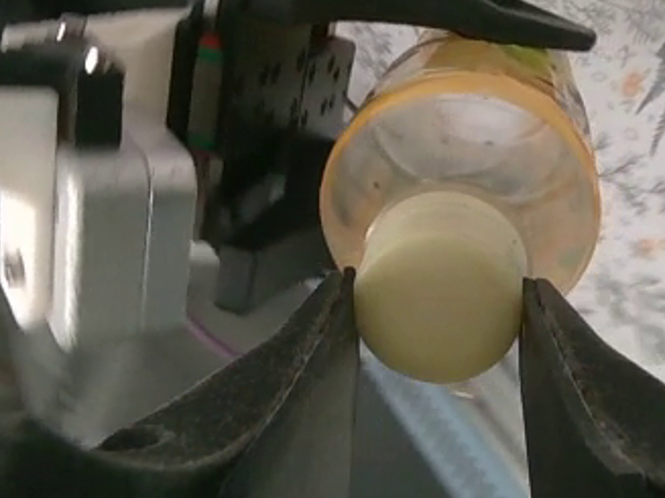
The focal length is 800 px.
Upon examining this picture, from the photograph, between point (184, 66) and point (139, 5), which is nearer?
point (184, 66)

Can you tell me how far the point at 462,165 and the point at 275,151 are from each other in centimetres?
8.4

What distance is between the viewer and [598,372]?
9.3 cm

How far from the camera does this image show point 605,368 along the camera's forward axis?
9.5cm

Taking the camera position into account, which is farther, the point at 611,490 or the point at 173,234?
the point at 173,234

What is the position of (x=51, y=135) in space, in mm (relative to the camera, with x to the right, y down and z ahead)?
(-50, -21, 151)

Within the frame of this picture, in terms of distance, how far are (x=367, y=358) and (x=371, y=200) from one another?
426 millimetres

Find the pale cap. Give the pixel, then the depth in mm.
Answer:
(438, 269), 138 mm

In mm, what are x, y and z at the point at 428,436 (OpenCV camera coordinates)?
(64, 122, 530)

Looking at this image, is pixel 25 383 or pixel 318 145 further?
pixel 25 383

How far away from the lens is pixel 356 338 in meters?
0.14

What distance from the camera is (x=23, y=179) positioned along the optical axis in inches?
6.05

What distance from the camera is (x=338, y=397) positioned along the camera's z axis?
0.393ft

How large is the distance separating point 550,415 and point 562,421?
0.043ft

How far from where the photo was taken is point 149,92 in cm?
19.3

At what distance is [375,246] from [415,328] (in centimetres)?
1.6

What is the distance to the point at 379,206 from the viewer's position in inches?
6.92

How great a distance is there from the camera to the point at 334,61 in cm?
26.5
